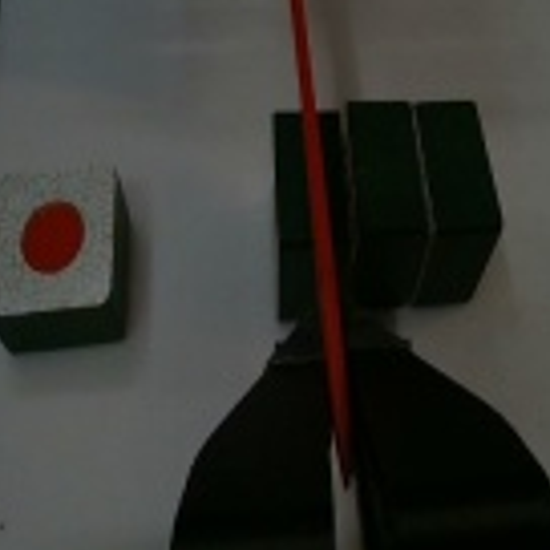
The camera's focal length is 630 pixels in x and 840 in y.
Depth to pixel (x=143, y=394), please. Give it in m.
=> 0.193
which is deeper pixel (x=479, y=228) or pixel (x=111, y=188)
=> pixel (x=111, y=188)
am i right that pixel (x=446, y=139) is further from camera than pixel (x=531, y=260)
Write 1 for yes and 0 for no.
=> 0
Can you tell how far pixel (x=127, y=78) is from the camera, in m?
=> 0.240
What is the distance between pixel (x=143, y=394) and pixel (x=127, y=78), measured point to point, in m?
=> 0.097
